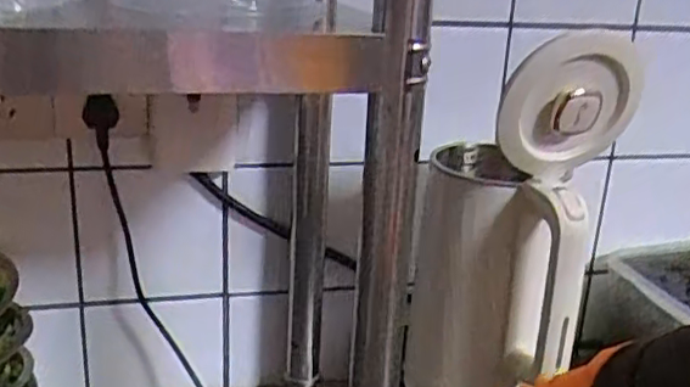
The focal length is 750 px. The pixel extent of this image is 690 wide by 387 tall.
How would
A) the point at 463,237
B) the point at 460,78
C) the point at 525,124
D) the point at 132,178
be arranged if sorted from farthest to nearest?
1. the point at 460,78
2. the point at 132,178
3. the point at 463,237
4. the point at 525,124

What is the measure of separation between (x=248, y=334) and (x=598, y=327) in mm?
406

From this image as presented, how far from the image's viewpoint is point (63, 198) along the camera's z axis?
740 millimetres

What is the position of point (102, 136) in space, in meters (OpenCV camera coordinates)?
(-0.226, -0.053, 0.701)

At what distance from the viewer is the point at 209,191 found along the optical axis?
74.6 centimetres

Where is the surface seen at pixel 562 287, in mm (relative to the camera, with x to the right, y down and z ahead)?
(174, 75, 597)

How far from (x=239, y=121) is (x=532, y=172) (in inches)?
10.56

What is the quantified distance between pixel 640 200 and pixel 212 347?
519 millimetres

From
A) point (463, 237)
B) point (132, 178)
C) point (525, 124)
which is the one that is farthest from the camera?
point (132, 178)

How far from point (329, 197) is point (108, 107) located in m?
0.237

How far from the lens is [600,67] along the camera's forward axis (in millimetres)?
552

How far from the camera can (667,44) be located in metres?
0.789

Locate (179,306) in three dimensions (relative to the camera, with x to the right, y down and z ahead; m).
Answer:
(-0.176, 0.120, 0.798)

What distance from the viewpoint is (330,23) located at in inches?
23.95

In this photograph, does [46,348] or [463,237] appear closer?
[463,237]

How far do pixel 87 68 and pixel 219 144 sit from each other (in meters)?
0.180

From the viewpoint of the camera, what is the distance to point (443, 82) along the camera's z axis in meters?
0.886

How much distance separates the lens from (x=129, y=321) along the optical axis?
31.18 inches

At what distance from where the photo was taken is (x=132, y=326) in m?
0.795

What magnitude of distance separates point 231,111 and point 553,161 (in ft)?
0.919

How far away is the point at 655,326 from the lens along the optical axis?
89.3cm

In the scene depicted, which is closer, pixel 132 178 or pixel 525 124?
pixel 525 124

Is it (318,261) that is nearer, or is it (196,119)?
(196,119)
